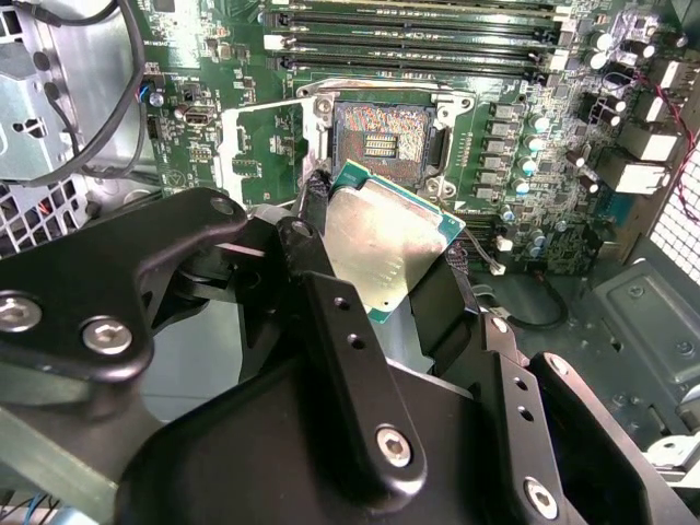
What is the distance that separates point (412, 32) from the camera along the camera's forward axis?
22.9 centimetres

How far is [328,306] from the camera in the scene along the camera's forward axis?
0.086 m

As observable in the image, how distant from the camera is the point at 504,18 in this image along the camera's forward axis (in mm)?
224

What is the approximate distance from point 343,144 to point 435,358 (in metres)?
0.171

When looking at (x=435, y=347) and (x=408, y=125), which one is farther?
(x=408, y=125)

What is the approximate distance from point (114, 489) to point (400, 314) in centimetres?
23.3

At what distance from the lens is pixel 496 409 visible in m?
0.084

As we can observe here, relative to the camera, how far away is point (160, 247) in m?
0.084

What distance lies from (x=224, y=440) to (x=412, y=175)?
0.236 m

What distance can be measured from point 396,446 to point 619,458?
0.177ft

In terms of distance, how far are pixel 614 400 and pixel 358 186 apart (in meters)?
0.191

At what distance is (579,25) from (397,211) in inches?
6.92

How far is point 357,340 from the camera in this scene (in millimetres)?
82

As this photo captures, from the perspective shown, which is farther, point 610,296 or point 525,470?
point 610,296

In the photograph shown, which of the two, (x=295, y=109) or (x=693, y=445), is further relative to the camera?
(x=295, y=109)

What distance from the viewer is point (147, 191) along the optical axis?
305mm

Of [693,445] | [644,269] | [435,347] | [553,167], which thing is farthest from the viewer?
[553,167]

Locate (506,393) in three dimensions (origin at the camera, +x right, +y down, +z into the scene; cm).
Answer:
(3.2, 2.7, 8.7)

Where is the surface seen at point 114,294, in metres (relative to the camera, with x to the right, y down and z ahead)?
(-0.038, 0.006, 0.070)

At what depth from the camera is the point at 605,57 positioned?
233mm

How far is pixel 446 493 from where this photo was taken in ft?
0.223

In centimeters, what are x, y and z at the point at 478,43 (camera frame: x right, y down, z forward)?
(7.0, -11.7, 23.2)

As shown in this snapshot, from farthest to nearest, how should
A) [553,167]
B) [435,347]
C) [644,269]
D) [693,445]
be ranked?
[553,167] > [644,269] > [693,445] > [435,347]
